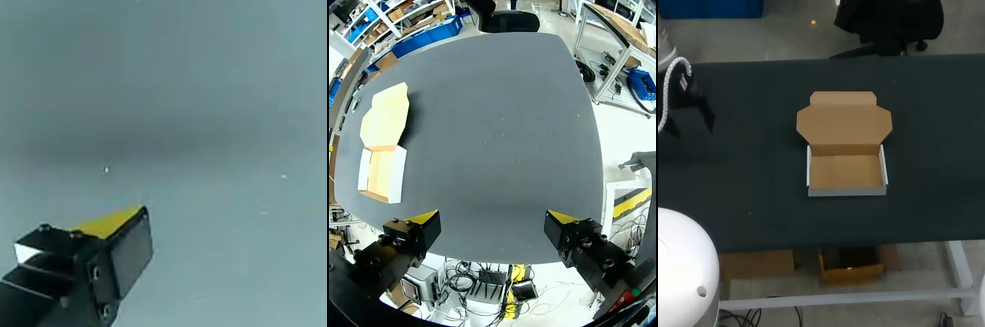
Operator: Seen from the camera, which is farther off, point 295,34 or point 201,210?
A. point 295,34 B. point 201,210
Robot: B
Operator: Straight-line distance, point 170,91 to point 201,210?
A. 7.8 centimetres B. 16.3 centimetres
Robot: A
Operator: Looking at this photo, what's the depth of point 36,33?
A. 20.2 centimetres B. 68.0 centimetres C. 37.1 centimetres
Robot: A
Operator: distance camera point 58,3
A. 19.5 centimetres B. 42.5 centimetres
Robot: A
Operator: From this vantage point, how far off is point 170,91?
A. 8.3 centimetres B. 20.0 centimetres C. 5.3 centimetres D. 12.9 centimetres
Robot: B
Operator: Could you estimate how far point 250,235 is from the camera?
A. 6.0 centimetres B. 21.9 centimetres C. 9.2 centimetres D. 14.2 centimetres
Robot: B
